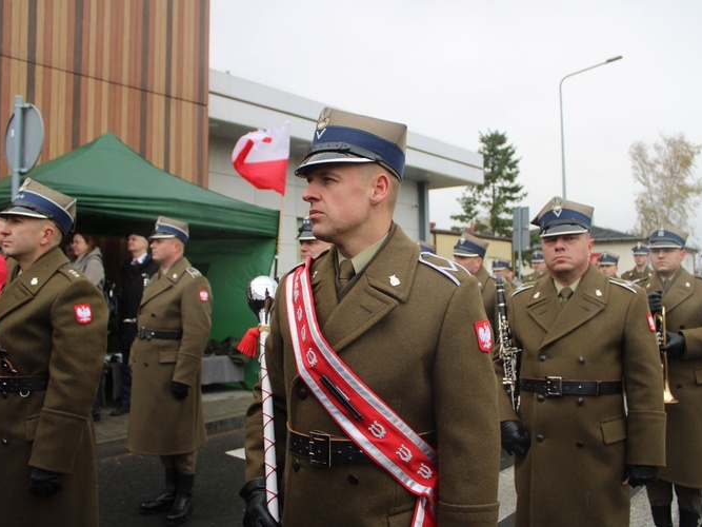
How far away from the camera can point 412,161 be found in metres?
16.9

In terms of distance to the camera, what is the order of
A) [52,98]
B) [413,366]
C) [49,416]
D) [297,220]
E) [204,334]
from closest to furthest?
[413,366] < [49,416] < [204,334] < [52,98] < [297,220]

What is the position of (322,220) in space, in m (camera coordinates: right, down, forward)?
(-0.09, -0.14, 2.04)

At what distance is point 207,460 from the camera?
21.8 ft

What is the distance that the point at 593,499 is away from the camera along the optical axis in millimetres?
3247

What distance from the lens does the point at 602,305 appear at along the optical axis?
3447 mm

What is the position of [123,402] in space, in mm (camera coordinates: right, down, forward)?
(-2960, 1804, 8229)

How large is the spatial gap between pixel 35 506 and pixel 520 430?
255 cm

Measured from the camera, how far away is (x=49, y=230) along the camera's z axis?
346 centimetres

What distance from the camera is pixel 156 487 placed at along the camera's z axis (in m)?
5.75

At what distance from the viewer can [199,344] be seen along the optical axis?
5.27 metres

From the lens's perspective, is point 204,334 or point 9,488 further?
point 204,334

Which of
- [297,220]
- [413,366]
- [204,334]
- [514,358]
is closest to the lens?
[413,366]

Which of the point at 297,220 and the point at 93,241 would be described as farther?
the point at 297,220

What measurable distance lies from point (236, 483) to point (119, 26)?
8310mm

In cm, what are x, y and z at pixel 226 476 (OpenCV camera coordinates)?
(-119, 205, 605)

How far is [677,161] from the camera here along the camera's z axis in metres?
38.8

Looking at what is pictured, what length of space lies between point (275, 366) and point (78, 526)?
173cm

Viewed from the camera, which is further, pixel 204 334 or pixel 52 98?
pixel 52 98

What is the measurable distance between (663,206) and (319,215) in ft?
138

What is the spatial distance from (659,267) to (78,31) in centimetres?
944

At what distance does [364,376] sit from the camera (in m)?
1.91

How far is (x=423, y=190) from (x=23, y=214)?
16054 mm
